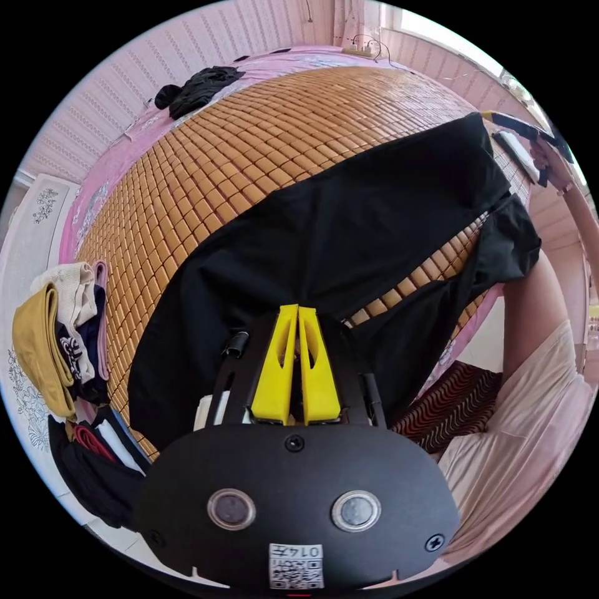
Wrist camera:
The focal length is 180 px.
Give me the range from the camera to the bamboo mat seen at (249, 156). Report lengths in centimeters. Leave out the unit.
23.3
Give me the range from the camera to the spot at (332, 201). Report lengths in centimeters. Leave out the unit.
21.1
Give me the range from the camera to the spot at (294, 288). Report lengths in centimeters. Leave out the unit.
20.5
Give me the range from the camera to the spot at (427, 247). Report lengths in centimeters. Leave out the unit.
19.9
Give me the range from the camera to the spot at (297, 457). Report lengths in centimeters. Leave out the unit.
4.2
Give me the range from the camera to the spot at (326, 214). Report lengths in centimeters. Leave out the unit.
20.9
